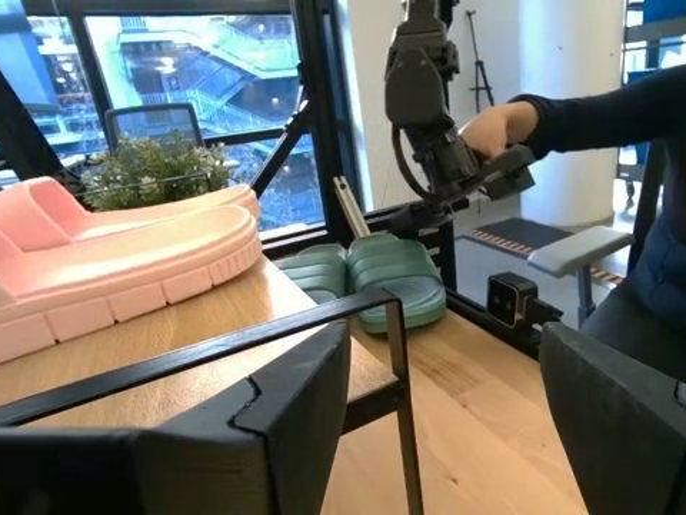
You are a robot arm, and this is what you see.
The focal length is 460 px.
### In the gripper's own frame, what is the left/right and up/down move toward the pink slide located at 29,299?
176 millimetres left, then 28 millimetres down

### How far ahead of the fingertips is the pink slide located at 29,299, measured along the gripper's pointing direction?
85 millimetres

